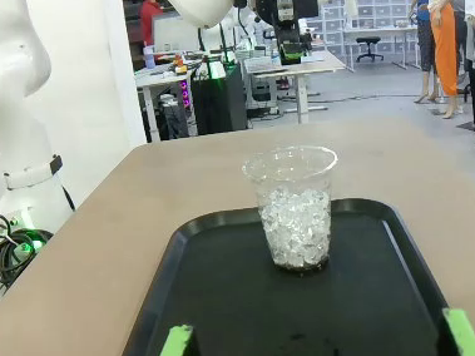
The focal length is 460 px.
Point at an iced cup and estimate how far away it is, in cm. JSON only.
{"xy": [290, 204], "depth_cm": 38.7}
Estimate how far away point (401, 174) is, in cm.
64.0
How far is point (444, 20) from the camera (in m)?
4.079
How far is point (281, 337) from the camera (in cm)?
33.8
